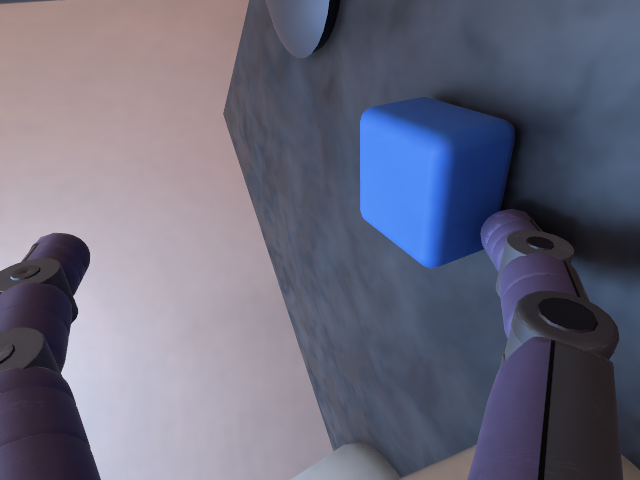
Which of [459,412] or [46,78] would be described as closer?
[459,412]

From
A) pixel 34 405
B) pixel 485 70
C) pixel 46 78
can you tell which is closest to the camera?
pixel 34 405

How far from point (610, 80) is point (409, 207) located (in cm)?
6.4

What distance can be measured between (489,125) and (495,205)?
0.029 metres

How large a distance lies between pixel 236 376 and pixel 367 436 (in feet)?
1.471

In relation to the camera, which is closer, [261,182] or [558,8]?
[558,8]

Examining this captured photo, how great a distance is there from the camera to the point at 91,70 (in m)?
0.750

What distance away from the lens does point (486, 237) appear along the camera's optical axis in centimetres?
13.3

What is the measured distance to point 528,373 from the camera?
73mm

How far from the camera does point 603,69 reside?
105 mm

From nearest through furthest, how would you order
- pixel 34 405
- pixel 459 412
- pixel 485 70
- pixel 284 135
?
pixel 34 405 < pixel 485 70 < pixel 459 412 < pixel 284 135

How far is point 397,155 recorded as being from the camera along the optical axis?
0.456 feet

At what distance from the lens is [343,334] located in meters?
0.340

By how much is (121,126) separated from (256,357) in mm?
498

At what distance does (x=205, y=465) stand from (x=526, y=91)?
78.3cm

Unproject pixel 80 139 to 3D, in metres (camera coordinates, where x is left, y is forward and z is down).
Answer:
(0.428, 0.727, -0.179)

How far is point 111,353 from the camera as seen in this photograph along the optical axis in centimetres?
69.4

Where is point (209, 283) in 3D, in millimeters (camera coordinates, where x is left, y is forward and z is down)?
(207, 762, 82)

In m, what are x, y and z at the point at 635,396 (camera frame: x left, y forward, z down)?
(-0.095, 0.123, 0.047)

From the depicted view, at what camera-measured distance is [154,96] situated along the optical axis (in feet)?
2.558

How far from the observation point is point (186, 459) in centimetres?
70.7

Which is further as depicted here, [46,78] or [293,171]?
[46,78]

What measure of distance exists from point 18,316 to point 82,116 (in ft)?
2.542
